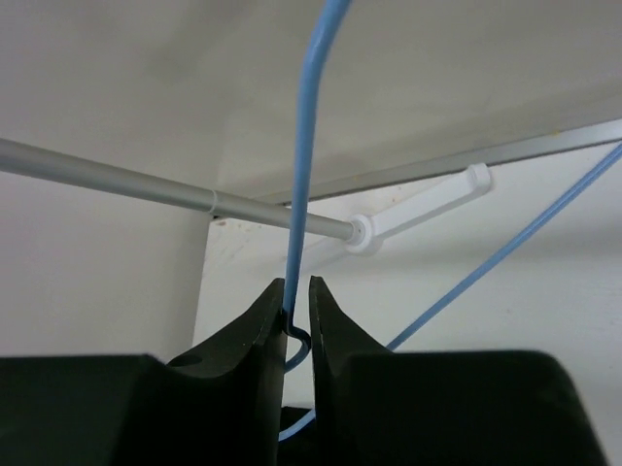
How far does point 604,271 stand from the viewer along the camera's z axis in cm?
34.3

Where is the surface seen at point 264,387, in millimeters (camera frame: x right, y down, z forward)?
(-11, 33, 84)

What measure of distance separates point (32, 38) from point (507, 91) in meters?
0.415

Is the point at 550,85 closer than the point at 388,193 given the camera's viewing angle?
Yes

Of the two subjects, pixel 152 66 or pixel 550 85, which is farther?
pixel 152 66

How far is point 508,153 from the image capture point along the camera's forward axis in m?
0.425

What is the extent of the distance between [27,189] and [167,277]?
1.050 ft

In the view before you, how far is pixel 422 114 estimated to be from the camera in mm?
380

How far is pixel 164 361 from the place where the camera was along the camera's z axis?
2.849ft

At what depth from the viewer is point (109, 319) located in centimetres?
78.6

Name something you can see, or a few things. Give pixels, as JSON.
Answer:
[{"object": "hanger", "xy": [302, 147]}]

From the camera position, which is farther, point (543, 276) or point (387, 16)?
point (543, 276)

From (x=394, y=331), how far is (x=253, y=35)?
1.204 feet

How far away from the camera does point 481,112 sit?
363 mm

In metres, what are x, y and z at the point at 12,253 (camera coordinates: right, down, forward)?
(-0.536, 0.032, 0.676)

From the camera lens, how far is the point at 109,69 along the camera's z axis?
1.200 ft

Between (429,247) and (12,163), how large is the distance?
1.360ft

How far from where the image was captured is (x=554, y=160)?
0.392 meters
